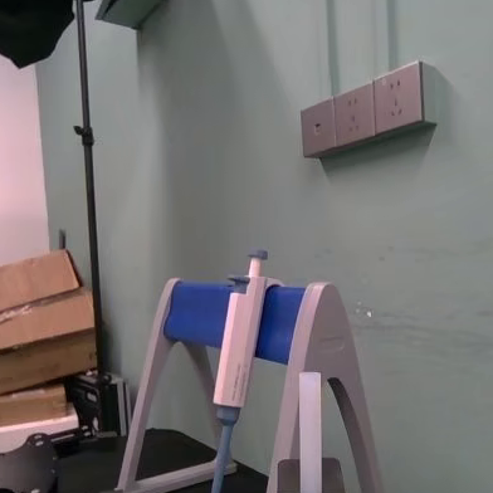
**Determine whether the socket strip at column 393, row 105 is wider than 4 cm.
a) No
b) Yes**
b) Yes

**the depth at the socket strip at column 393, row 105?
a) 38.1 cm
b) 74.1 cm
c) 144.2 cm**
b) 74.1 cm

